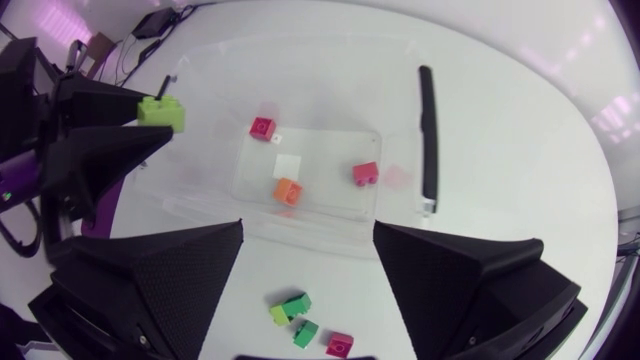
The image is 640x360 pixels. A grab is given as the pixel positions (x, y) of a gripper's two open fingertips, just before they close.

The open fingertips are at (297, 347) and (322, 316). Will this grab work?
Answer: Yes

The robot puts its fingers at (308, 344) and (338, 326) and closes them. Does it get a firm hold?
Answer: No

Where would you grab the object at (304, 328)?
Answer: [[294, 324], [317, 339]]

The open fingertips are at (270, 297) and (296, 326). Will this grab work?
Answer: Yes

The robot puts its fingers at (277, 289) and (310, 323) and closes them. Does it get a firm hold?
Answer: No

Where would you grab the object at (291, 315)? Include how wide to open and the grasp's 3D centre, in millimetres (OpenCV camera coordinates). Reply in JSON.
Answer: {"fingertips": [[267, 307], [320, 300]], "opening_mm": 82, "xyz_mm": [-25, 196, 284]}

